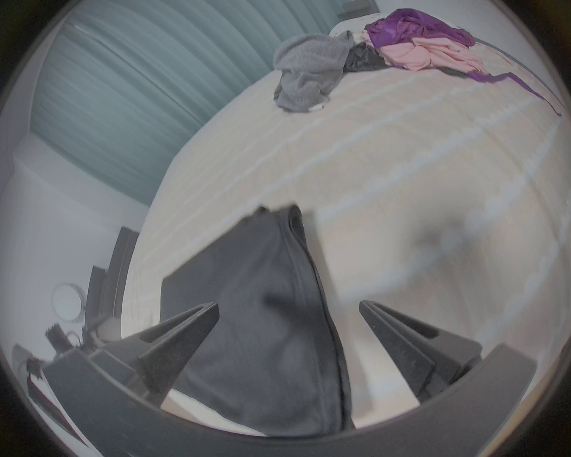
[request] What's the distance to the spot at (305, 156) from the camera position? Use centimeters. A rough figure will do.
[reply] 19 cm
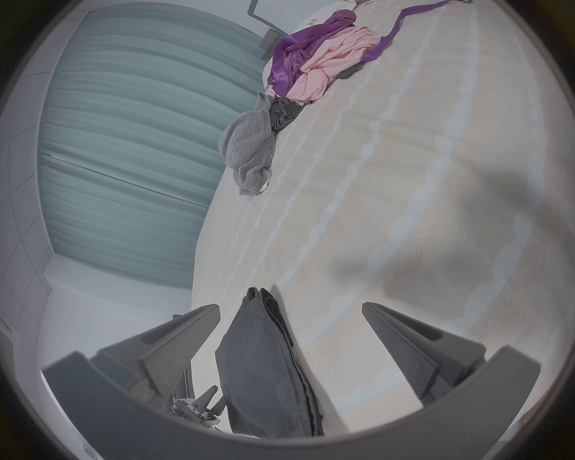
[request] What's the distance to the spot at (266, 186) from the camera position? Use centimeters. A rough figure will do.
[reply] 33 cm
